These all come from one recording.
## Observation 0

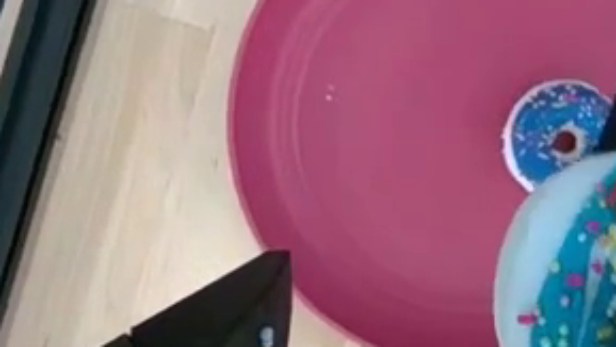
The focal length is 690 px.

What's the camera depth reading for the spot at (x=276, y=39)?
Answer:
Depth: 0.274m.
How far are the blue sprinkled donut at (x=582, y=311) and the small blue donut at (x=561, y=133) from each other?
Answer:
Close to 0.183m.
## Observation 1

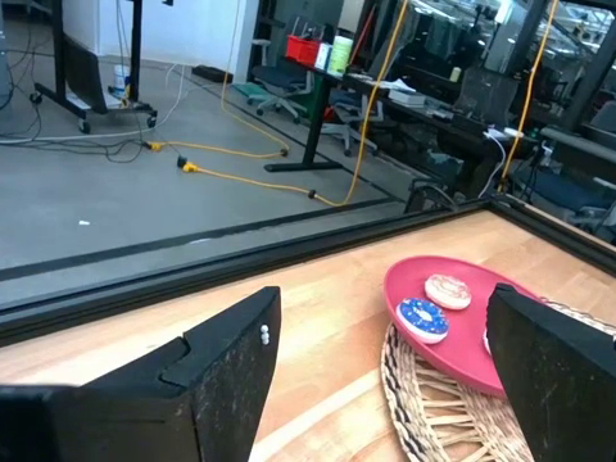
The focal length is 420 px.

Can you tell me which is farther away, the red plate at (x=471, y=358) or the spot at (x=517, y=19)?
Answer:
Looks like the spot at (x=517, y=19).
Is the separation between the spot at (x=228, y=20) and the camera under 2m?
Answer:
no
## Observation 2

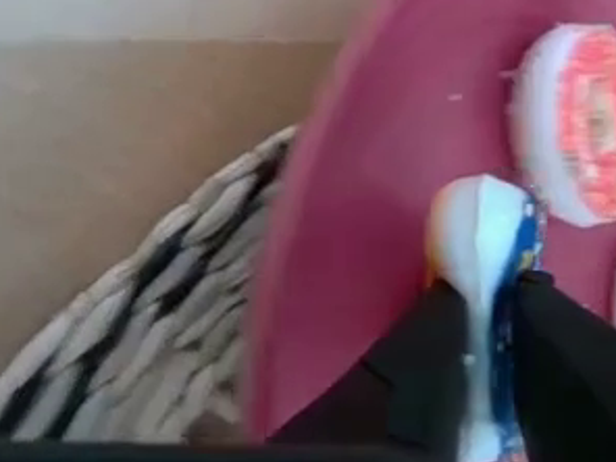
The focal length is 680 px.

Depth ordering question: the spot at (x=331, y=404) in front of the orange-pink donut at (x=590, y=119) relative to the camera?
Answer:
yes
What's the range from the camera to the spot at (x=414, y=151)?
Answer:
It's about 0.131m away.
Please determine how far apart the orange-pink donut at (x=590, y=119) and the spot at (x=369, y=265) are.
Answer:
I'd say 0.063m.
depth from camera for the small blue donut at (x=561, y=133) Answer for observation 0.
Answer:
It's roughly 0.265m from the lens.
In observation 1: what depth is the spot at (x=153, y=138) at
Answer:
Roughly 3.088m from the viewpoint.
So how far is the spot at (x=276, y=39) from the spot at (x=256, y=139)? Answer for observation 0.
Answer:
approx 0.040m
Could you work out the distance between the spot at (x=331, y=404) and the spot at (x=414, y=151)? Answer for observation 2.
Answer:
Around 0.076m.
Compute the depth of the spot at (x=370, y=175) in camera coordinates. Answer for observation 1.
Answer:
Somewhere near 3.511m.
